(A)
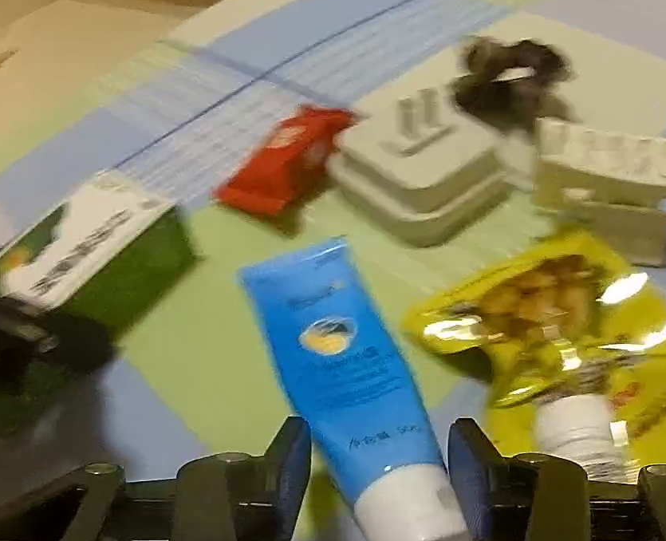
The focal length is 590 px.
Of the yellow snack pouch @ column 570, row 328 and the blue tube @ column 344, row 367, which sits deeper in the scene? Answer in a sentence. The farther one is the yellow snack pouch.
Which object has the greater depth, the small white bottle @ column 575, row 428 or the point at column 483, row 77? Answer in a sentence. The point at column 483, row 77 sits farther back.
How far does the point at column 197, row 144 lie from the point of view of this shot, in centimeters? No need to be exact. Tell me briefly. Close to 31 centimeters.
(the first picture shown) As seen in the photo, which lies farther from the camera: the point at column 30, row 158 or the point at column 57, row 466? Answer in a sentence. The point at column 30, row 158, it's more distant.
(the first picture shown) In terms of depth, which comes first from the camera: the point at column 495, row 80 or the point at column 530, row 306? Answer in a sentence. That would be the point at column 530, row 306.
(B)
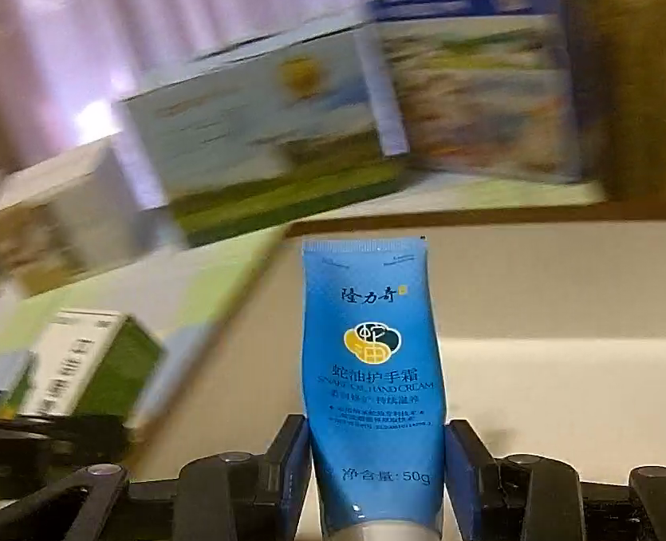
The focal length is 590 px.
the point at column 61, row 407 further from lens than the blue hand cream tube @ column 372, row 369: Yes.
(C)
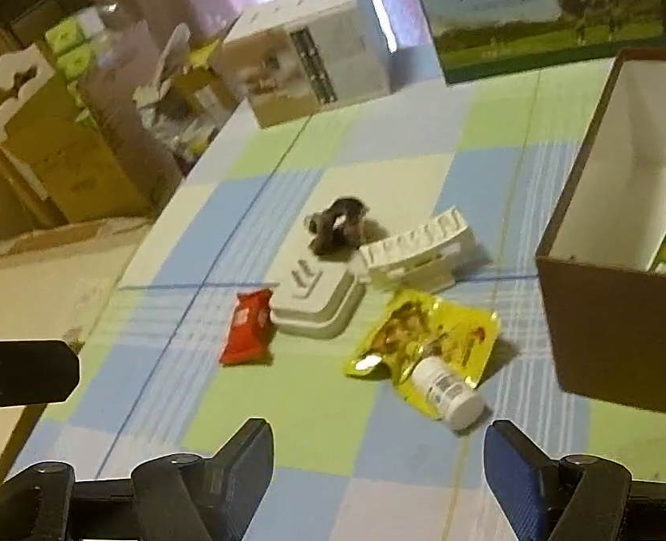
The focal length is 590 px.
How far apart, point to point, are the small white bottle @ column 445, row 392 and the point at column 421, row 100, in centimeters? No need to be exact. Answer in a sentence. I get 44 centimeters.
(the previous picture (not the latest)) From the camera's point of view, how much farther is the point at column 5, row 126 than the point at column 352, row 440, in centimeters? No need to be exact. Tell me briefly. by 157 centimeters
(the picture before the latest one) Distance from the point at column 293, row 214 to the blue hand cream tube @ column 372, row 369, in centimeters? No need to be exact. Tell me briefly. 57 centimeters or so.
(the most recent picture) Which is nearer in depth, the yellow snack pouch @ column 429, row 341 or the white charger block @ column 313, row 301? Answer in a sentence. The yellow snack pouch is the nearer one.
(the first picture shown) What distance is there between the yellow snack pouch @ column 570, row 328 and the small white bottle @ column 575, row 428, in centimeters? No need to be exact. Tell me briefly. Close to 4 centimeters.
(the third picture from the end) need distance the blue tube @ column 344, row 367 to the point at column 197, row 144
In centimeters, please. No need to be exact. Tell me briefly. Somewhere around 20 centimeters.
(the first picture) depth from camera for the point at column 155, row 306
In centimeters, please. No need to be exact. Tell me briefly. Depth: 24 centimeters.
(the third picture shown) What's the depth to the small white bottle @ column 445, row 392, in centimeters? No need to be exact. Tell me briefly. 36 centimeters, roughly.
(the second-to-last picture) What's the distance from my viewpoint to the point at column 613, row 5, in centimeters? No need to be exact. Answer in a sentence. I'd say 56 centimeters.
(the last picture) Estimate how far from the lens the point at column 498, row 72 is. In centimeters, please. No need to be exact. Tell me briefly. Depth: 67 centimeters.
